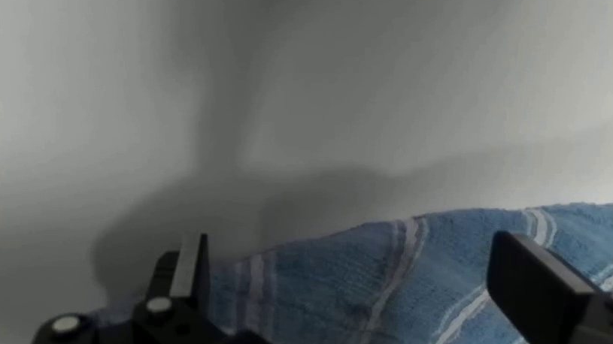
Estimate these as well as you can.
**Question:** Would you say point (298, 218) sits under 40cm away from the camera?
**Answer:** yes

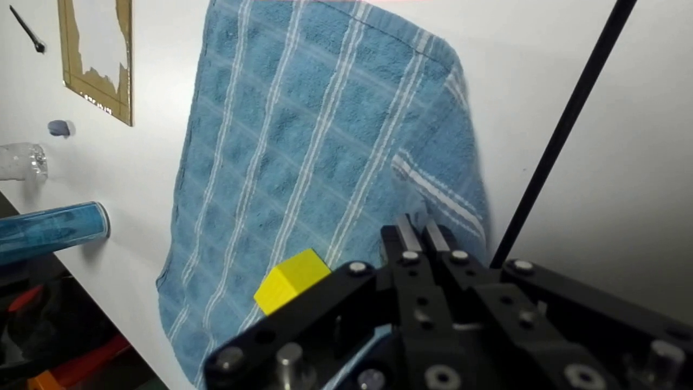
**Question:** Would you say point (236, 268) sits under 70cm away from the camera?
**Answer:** yes

